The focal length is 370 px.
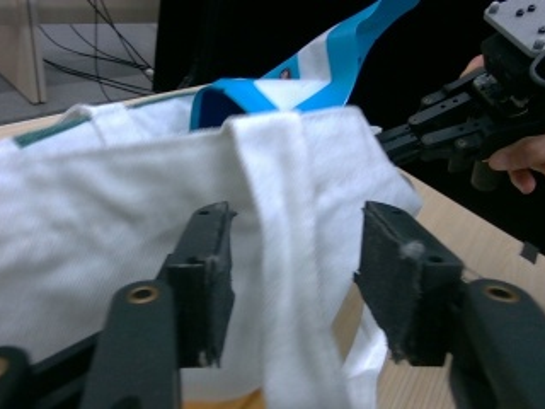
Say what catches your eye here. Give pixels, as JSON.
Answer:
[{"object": "white bag", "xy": [34, 247]}]

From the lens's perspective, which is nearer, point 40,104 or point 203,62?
point 203,62

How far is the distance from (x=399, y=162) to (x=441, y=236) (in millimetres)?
262

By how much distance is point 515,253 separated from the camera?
52.5cm

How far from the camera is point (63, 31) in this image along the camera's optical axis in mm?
1806

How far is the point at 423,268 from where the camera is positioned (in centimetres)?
7.2

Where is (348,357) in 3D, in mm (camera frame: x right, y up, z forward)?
(64, -130, 315)

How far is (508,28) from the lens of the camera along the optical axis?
244 mm

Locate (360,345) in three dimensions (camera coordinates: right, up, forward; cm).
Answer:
(7.7, -12.4, 32.7)

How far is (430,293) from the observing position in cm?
7.3

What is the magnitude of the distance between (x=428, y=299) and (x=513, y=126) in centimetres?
23.7

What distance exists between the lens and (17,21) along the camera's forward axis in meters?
1.166

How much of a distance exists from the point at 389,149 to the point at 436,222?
289mm

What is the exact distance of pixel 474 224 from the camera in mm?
550

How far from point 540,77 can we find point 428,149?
78mm

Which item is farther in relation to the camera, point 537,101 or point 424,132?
point 424,132

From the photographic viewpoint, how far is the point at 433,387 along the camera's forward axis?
12.50 inches

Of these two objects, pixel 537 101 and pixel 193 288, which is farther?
pixel 537 101
